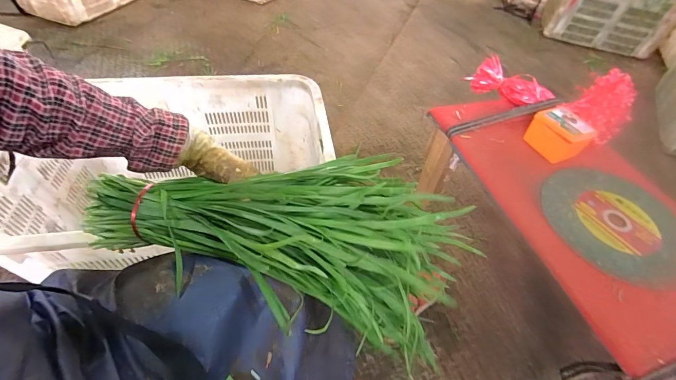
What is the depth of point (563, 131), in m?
0.68
